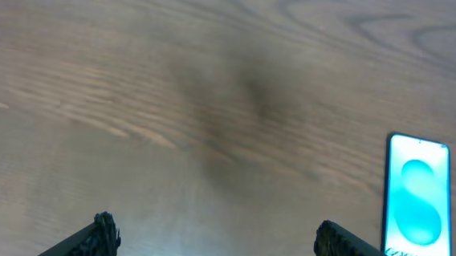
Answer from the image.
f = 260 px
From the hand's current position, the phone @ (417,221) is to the right.
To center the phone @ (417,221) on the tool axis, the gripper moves 234 mm to the right and 140 mm down.
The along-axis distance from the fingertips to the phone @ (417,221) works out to 160 mm.
